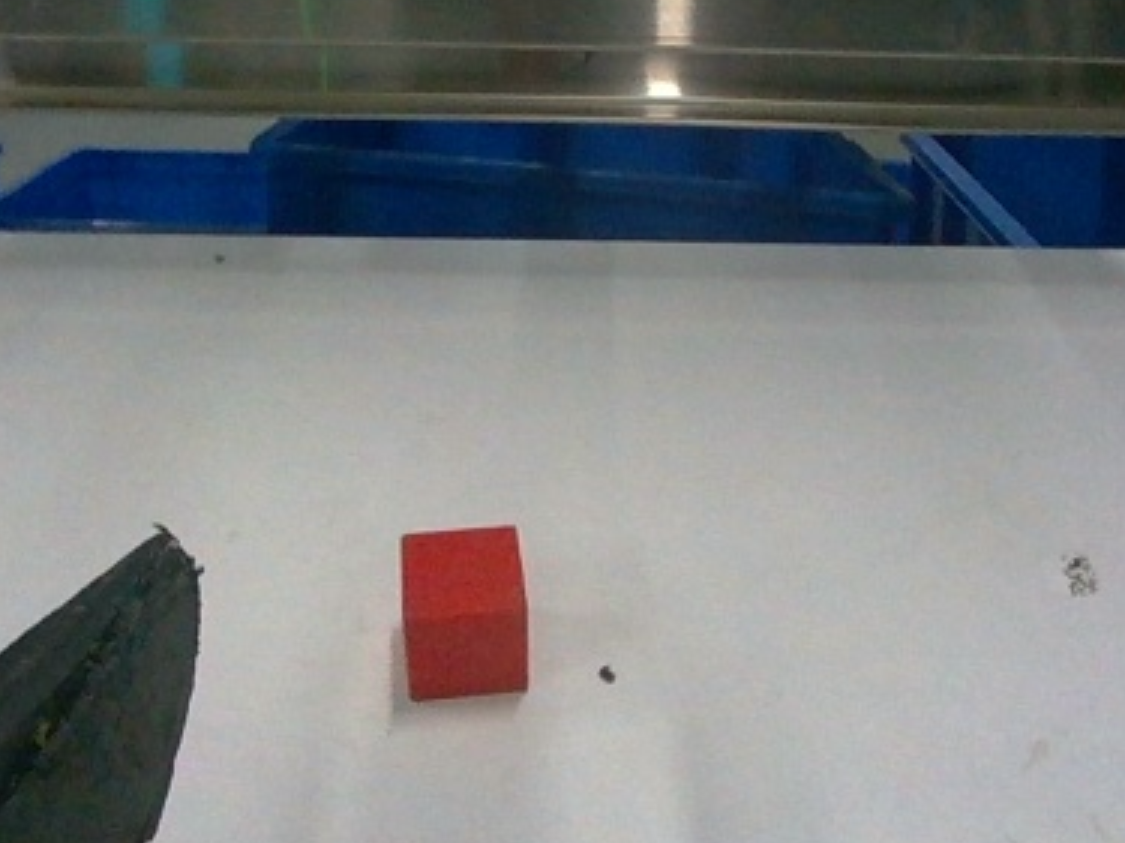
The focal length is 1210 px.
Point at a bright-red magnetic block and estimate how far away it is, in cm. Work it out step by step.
Location: (463, 595)
Endpoints: (458, 532), (471, 694)
Size in the image = √((471 − 458)² + (694 − 532)²) = 163 px
Actual size ≈ 4.6 cm
Depth = focal length × actual size / size in the image = 1210 × 4.6 / 163 = 34.1 cm
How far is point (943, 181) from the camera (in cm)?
93.6
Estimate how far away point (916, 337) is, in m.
0.536
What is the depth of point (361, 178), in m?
0.858
